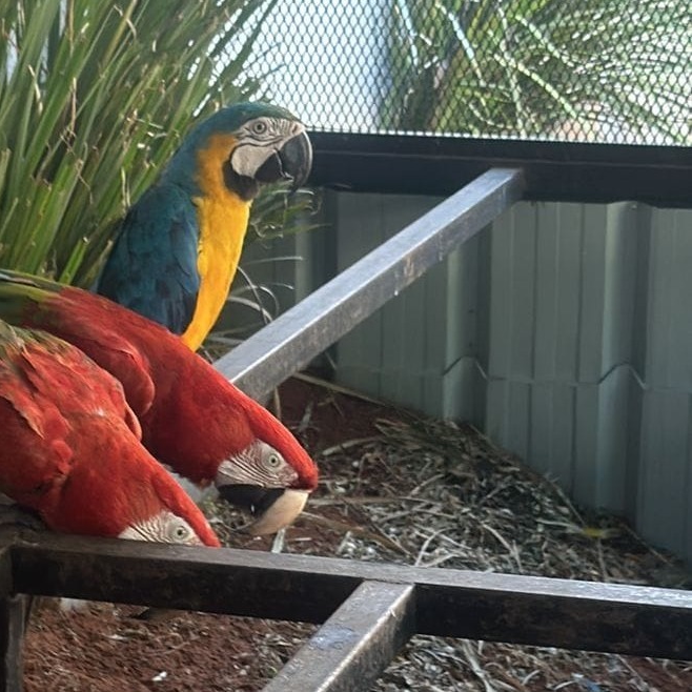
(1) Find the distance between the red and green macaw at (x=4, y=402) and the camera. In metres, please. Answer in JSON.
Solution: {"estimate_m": 1.80}
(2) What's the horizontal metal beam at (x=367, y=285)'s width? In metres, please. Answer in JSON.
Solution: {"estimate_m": 0.06}
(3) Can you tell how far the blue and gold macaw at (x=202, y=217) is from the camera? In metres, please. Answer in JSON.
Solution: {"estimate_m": 2.43}
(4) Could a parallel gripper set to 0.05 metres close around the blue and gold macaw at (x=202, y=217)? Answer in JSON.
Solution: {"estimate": false}
